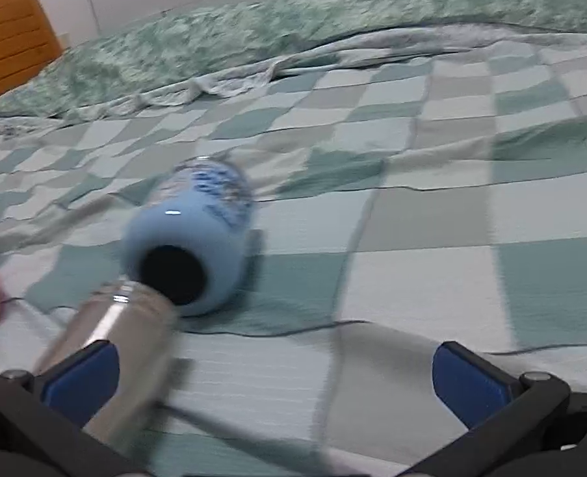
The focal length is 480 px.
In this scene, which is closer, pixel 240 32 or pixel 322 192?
pixel 322 192

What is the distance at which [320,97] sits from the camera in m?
0.735

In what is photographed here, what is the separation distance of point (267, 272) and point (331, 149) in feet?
0.758

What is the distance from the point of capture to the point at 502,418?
7.4 centimetres

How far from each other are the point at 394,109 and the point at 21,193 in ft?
1.942

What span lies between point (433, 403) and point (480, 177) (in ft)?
0.812

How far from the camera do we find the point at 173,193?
30.4cm

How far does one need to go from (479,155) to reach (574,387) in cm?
28.7

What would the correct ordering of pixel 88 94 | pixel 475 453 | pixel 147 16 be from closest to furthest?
pixel 475 453 < pixel 88 94 < pixel 147 16

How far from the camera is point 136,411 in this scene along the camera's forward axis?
217 mm

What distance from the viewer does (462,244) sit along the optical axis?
31.1cm

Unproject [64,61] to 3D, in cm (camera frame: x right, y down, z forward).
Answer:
(-69.5, -53.8, 129.0)

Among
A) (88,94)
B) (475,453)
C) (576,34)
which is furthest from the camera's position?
(88,94)

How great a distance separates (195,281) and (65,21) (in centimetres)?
237.1

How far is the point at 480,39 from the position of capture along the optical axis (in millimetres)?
797

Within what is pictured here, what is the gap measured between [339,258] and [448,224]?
8.3cm

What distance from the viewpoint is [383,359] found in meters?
0.231

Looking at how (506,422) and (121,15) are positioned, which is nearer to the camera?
(506,422)

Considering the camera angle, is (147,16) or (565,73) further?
(147,16)

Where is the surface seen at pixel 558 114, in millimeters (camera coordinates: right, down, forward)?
(288, -132, 456)

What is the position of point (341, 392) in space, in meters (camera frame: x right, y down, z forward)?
(0.023, 0.074, 0.223)

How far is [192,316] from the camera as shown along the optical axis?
0.311 m

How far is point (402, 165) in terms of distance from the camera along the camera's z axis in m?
0.439
